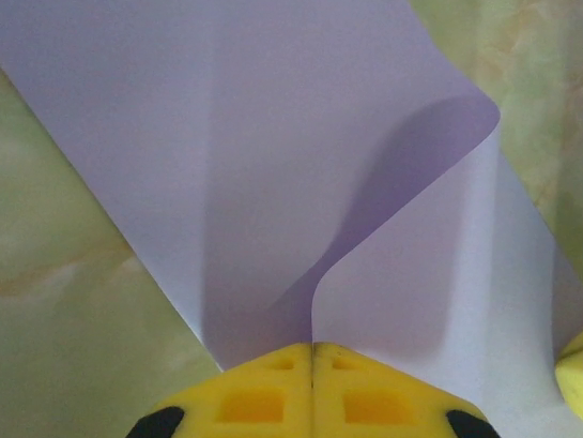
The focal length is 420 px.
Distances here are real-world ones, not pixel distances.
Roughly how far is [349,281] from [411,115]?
49 millimetres

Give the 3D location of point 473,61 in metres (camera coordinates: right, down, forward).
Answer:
(0.055, -0.048, 0.123)

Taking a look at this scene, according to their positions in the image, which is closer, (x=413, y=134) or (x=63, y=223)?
(x=63, y=223)

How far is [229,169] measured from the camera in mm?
98

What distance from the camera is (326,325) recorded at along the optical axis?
10.1 centimetres

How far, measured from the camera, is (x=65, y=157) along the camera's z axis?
0.089 m

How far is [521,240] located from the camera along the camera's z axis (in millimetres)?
121

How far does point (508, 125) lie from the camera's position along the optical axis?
0.125 meters

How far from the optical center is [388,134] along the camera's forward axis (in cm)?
11.2

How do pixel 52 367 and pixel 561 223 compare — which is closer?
pixel 52 367

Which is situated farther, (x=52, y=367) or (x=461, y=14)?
(x=461, y=14)

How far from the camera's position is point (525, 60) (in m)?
0.129

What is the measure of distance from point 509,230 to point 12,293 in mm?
124

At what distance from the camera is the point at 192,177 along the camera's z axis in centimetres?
9.6

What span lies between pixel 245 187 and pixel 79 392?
0.054 meters

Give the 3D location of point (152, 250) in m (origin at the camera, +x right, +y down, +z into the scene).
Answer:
(-0.030, 0.007, 0.092)

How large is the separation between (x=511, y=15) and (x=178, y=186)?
0.118m

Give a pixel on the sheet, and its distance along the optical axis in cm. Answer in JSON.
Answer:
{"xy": [234, 111], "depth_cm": 10.0}
